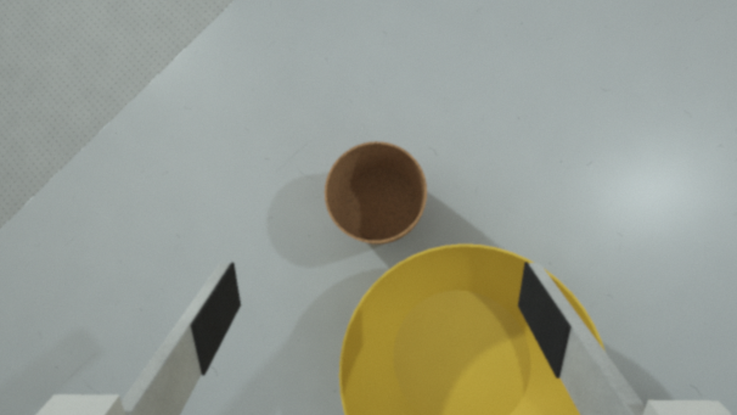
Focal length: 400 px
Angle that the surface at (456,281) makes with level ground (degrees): 51°
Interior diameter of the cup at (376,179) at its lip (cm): 6 centimetres
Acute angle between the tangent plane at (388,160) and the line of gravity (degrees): 6°
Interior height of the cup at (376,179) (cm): 4 centimetres
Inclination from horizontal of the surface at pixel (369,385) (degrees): 56°
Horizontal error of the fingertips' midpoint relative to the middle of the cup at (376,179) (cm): 5 centimetres
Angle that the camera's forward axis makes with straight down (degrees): 11°
